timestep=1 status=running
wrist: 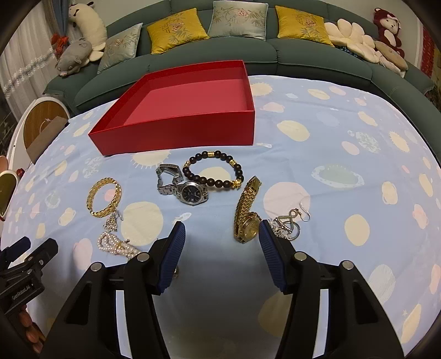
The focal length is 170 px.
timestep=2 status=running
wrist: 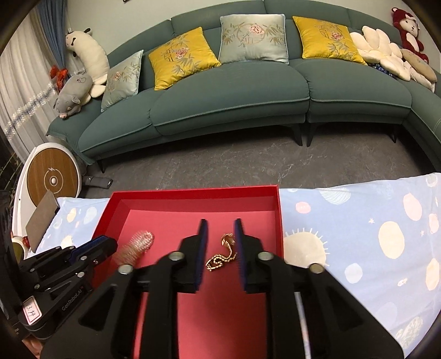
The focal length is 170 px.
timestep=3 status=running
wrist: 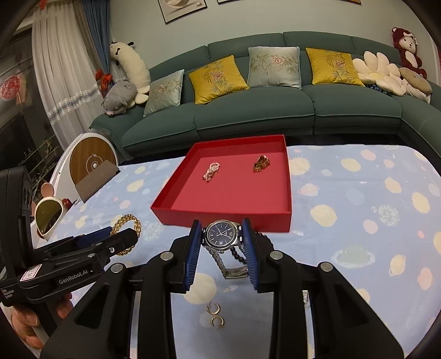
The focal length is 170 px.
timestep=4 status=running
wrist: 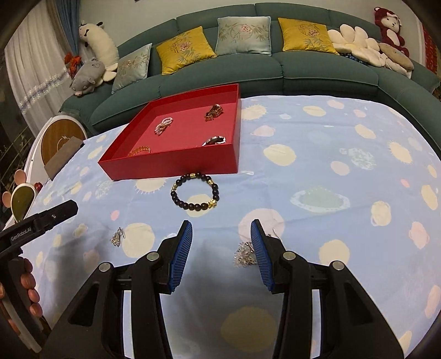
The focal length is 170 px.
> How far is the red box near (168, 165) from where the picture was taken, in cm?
The red box near (168, 165) sits about 22.8 centimeters away.
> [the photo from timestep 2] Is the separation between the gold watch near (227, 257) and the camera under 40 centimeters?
yes
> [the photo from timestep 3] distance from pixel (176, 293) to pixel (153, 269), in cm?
That's roughly 18.8 centimeters.
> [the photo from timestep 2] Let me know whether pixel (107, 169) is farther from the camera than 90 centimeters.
yes
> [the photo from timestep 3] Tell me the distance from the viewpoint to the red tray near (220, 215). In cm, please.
24.4 centimeters from the camera.
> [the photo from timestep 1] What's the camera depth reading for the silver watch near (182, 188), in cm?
Estimated at 15.9 centimeters.
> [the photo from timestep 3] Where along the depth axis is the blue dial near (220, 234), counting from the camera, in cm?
11.7 centimeters.
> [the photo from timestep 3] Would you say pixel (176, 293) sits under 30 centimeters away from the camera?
yes
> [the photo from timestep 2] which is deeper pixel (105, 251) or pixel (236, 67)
Pixel (236, 67) is further away.
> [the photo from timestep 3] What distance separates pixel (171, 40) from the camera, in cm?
Its depth is about 128.8 centimeters.
